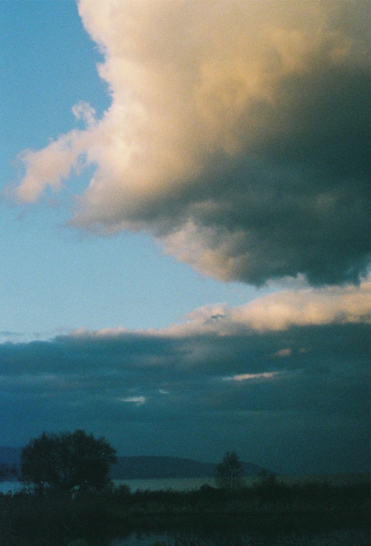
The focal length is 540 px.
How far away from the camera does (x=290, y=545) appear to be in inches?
1043

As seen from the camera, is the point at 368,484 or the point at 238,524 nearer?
the point at 238,524

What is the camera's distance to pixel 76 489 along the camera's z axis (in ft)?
231

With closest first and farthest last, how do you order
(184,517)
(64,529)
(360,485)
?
(64,529) < (184,517) < (360,485)

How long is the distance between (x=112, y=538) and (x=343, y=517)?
66.3 feet

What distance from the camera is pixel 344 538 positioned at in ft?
103

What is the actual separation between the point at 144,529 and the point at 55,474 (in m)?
27.0

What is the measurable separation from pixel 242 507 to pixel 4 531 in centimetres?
3067

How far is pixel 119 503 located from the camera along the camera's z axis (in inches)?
2415

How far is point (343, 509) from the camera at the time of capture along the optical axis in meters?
53.4

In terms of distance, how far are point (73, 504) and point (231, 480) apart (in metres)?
35.5

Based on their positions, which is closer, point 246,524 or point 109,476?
point 246,524

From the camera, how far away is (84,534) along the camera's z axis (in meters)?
41.3

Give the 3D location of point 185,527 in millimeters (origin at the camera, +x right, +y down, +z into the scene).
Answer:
(-36, 21220, 44625)

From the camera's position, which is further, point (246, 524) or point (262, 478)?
point (262, 478)

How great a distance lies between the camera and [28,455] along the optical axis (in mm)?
71938

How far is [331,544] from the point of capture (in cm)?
2817

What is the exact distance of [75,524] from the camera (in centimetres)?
4175

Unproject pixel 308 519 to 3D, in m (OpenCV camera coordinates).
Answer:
(10.72, 21.41, 46.59)

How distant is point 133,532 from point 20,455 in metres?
35.1

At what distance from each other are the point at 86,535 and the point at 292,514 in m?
20.9

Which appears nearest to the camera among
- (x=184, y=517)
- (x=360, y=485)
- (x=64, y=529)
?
(x=64, y=529)

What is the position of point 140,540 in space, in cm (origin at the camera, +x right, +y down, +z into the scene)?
(-320, 1890, 3791)
